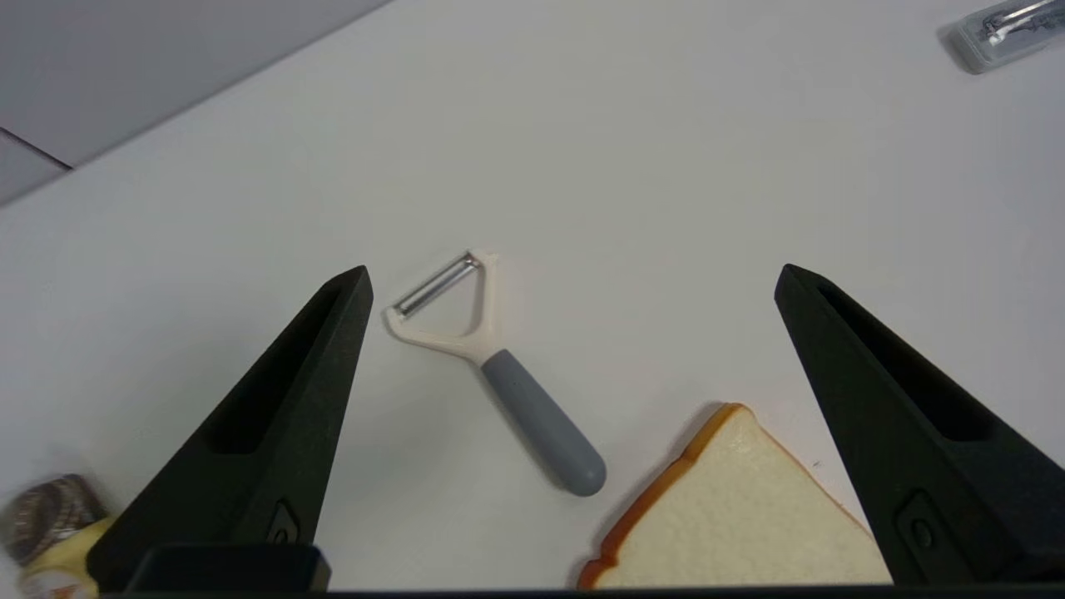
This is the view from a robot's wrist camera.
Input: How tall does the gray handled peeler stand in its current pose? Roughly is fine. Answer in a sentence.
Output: I'd say 2 centimetres.
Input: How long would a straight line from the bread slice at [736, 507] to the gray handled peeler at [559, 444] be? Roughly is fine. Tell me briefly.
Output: Somewhere around 9 centimetres.
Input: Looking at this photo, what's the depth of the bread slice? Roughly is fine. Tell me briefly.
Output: 26 centimetres, roughly.
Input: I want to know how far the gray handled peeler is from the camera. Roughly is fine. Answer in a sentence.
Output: The camera is 27 centimetres from the gray handled peeler.
